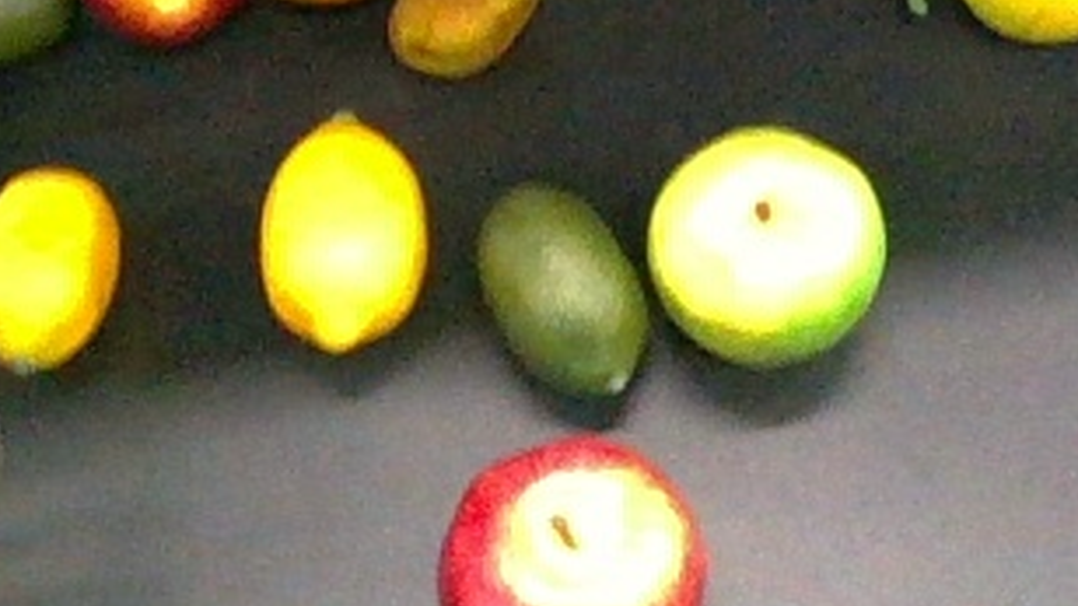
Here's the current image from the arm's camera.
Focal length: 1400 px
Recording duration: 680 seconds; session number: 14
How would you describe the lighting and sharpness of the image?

The image is soft and grainy, with overexposed highlights on the tops of several objects.

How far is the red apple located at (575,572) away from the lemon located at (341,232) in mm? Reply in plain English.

Just about 162 mm.

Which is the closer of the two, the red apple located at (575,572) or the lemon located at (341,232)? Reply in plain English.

The red apple is closer to the camera.

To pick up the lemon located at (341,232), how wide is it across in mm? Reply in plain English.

Around 64 mm across.

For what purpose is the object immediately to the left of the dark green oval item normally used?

It is normally used to add a sour flavour to food and drinks.

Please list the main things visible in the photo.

Lemons, apples, other fruit-like items, dark surface

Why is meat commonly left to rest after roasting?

Resting allows the juices to redistribute, so that less liquid is lost when the meat is carved.

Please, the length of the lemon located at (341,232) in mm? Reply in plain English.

It comes to about 98 mm.

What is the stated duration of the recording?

680 seconds

